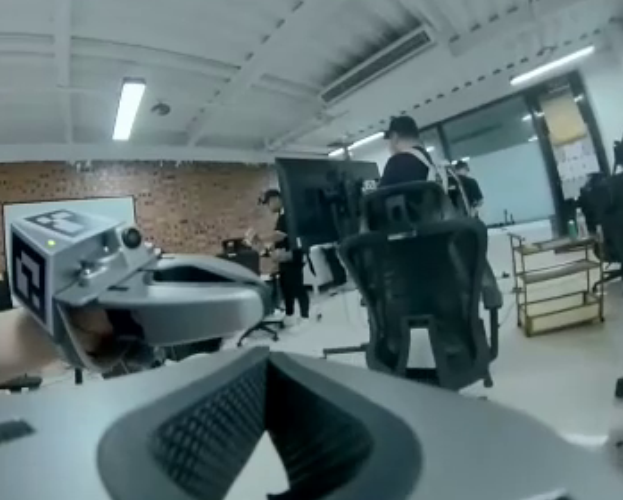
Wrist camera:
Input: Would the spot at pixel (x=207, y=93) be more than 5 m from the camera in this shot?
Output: Nope.
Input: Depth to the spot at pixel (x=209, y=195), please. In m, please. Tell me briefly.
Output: 3.94 m, roughly.
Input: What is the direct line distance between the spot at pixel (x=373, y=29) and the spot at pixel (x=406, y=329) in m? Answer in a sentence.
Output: They're about 2.73 m apart.
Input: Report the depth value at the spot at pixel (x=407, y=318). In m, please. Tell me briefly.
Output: 1.00 m.
